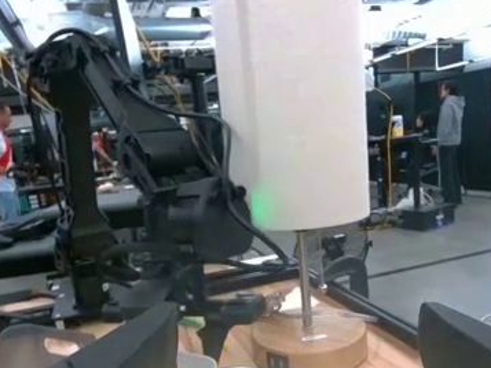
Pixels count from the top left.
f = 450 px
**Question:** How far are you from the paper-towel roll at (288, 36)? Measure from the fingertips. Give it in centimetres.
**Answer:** 34.4 cm.

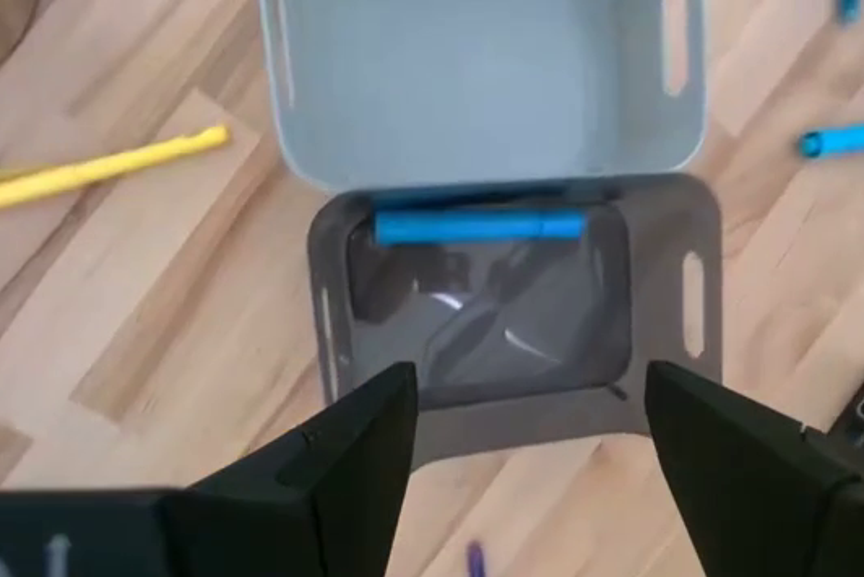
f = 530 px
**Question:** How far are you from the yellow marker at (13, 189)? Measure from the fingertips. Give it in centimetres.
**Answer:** 29.9 cm.

